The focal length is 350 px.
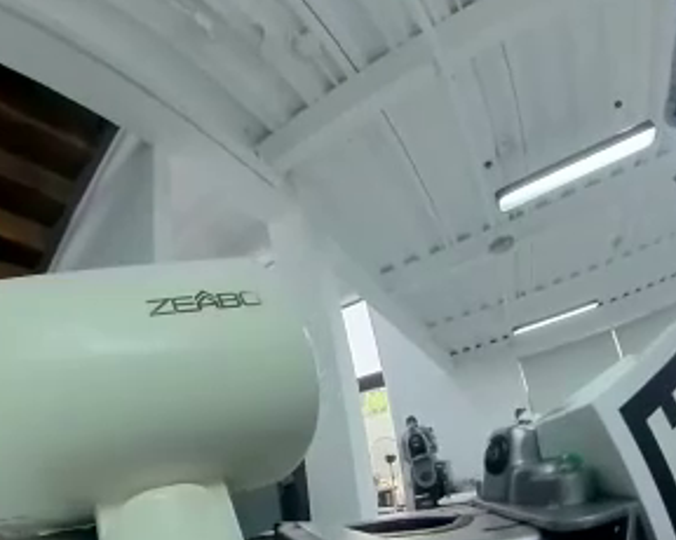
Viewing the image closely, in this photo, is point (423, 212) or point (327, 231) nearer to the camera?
point (327, 231)

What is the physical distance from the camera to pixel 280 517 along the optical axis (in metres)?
1.272

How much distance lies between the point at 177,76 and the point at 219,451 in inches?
70.74

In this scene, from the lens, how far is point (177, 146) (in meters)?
1.515

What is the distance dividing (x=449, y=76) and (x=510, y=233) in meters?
1.783

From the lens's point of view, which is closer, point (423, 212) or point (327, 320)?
point (327, 320)

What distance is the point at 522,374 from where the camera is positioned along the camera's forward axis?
566.0cm

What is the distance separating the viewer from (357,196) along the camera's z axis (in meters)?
2.545

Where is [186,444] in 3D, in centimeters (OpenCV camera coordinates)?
(-3.1, 3.8, 6.6)

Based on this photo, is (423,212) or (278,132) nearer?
(278,132)

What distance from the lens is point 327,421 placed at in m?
1.519

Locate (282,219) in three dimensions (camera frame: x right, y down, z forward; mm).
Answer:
(-304, -293, 2073)

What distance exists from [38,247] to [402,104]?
203.8 cm

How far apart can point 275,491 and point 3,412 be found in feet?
5.186

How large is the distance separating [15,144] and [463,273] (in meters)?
3.752

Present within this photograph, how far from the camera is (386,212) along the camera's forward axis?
9.093ft

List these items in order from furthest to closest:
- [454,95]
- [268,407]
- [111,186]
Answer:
[454,95]
[111,186]
[268,407]

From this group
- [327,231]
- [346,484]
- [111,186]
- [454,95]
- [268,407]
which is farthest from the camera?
[327,231]

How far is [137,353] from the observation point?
6.5 centimetres

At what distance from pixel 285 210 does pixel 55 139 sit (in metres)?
1.259

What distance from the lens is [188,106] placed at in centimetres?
142.4

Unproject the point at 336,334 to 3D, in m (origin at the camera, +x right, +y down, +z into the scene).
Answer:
(0.001, 0.303, 1.718)

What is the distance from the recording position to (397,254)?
329.9 centimetres
